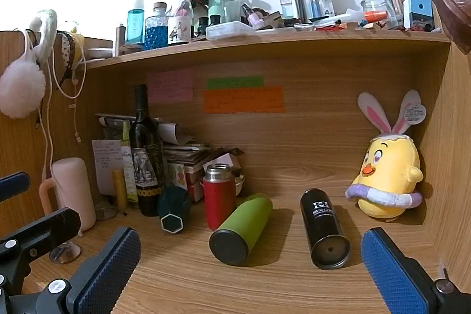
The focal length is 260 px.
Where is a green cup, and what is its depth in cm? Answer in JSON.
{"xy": [241, 229], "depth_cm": 39.7}
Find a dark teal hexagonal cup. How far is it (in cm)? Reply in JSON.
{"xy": [174, 211], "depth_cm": 49.1}
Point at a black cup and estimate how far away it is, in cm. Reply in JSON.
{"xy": [325, 229], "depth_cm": 37.8}
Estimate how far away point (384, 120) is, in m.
0.54
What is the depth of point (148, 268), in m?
0.38
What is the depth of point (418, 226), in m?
0.45
